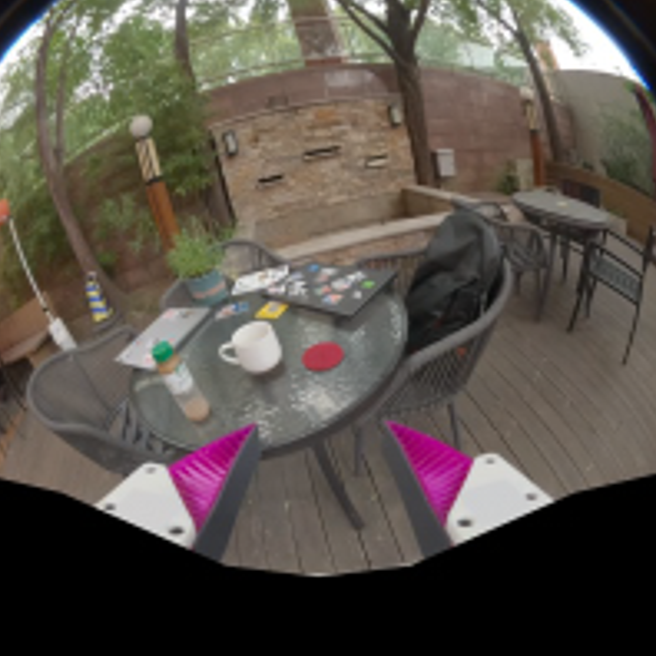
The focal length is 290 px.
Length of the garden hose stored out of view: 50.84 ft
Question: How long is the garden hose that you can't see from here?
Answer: The garden hose is 50.84 ft long.

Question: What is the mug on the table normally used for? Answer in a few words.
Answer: Drinking hot beverages

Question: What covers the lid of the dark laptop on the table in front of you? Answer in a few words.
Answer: Colourful stickers

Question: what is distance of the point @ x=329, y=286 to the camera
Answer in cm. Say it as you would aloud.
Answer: eighty-four centimetres

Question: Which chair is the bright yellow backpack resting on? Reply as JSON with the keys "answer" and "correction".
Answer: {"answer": "the chair on the right side of the nearest table", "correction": "the backpack is black, not bright yellow"}

